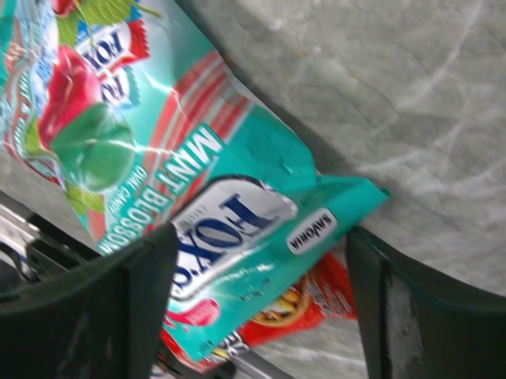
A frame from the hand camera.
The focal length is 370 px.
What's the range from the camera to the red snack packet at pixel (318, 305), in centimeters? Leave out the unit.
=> 16
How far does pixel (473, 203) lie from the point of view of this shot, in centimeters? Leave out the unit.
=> 14
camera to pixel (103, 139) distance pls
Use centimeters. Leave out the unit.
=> 14
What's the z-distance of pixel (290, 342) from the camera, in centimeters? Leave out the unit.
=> 25
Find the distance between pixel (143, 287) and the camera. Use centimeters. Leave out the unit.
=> 11
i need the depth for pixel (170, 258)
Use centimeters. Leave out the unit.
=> 14
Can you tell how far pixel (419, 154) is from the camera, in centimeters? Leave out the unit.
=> 14
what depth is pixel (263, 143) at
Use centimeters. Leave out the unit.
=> 13
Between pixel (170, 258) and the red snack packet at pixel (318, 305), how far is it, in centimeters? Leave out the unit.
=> 7
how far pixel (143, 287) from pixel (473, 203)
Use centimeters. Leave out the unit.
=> 12
